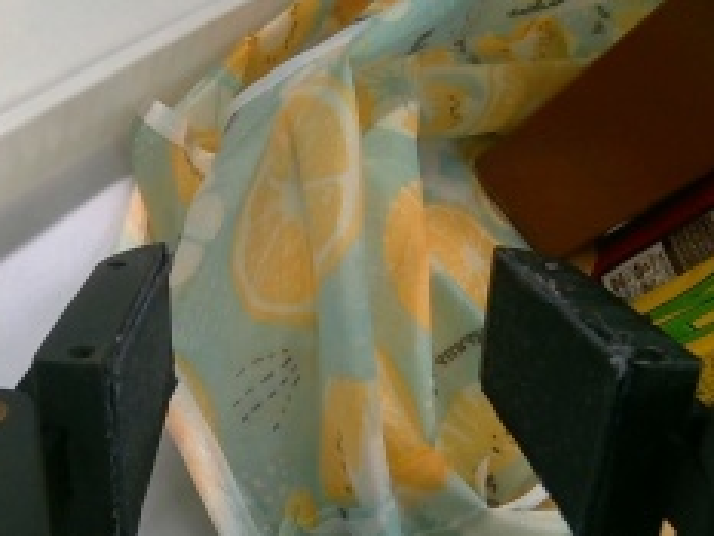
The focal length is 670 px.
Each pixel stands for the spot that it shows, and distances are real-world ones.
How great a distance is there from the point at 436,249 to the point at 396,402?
11.6cm

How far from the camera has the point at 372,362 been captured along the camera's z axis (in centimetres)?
11.8

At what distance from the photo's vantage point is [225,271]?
0.473ft

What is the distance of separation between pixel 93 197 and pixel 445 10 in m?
0.106

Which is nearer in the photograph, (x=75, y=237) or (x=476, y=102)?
(x=75, y=237)

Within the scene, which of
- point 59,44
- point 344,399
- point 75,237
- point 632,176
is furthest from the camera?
point 632,176

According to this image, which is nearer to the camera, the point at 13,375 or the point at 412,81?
the point at 13,375

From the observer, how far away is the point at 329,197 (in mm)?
125

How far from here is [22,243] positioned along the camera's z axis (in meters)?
0.166

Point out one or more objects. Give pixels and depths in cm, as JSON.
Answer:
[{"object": "bag", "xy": [320, 228], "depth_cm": 12.5}]

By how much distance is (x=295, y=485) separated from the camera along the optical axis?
0.126 m

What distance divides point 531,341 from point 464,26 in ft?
0.421

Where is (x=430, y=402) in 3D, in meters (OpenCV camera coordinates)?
(0.014, 0.027, 0.134)

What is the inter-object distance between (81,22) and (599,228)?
0.190 m

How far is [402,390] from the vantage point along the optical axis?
0.133 metres

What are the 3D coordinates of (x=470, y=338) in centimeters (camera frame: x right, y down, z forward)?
(2.5, 1.6, 15.4)

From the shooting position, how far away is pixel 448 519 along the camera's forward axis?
11.9 cm

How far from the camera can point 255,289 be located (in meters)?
0.137
